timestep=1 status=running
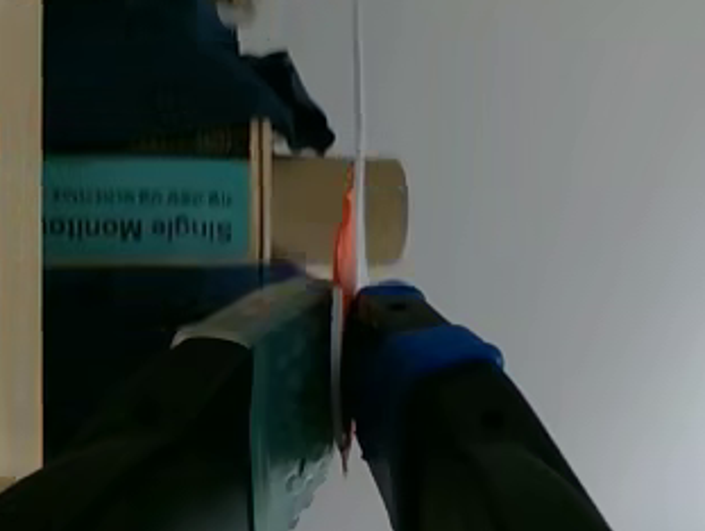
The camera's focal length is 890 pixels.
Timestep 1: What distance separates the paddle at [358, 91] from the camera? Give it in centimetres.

107.2 cm

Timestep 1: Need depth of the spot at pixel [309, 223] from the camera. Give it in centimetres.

62.5 cm

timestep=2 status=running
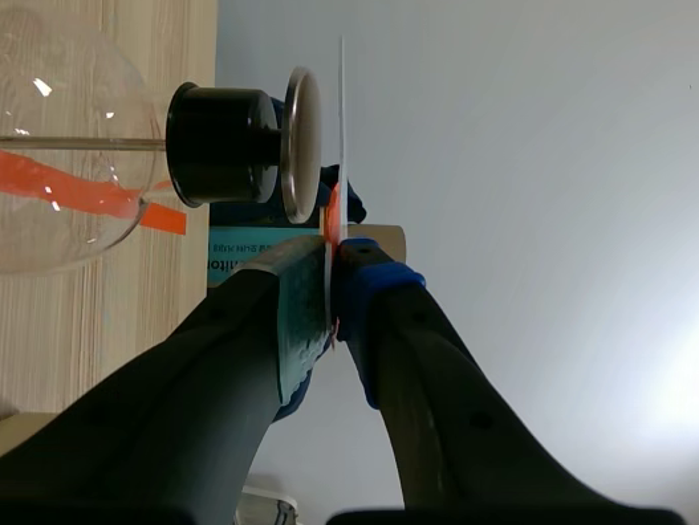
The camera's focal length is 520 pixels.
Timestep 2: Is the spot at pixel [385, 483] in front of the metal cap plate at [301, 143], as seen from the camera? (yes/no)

no

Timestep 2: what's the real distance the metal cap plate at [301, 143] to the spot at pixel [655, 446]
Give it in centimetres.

203.6 cm

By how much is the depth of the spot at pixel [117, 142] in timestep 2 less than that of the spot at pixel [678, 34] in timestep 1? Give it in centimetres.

83.7 cm

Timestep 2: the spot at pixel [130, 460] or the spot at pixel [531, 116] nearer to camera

the spot at pixel [130, 460]

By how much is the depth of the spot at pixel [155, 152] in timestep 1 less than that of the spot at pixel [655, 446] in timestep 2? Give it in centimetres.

117.3 cm

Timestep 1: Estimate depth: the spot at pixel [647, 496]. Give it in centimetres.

167.3 cm

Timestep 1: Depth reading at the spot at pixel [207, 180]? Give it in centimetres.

57.9 cm

